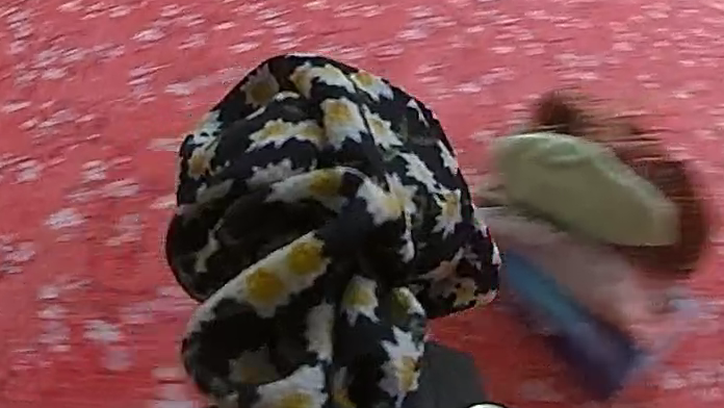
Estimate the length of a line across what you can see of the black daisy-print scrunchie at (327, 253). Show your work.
Real size ≈ 4.4 cm
Edge pixels: (176, 180), (426, 327)
Size in the image = √((426 - 176)² + (327 - 180)²) = 290 px
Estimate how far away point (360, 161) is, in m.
0.093
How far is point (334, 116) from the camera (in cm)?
9.7
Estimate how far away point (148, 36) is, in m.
0.323
